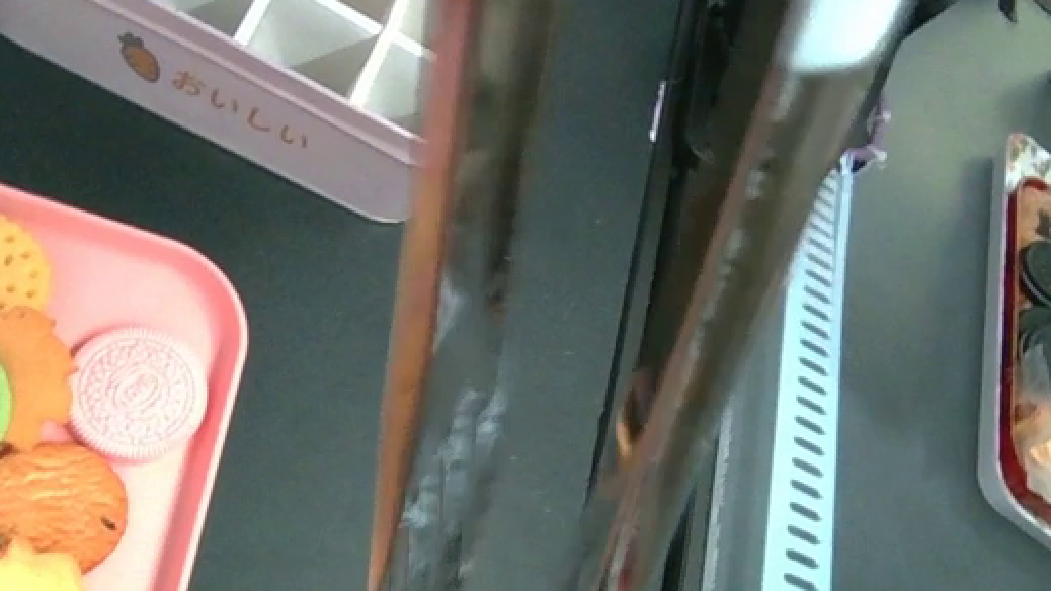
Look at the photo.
What's the actual width across the pale pink cookie @ column 138, row 385, in millimetres?
39 mm

Of the orange cookie @ column 49, row 500 and the white compartment box, which sits deeper in the scene?
The white compartment box

Measure how far the white compartment box @ column 246, row 15 and the orange cookie @ column 49, row 500 are from each other. (Unit: millimetres)
181 mm

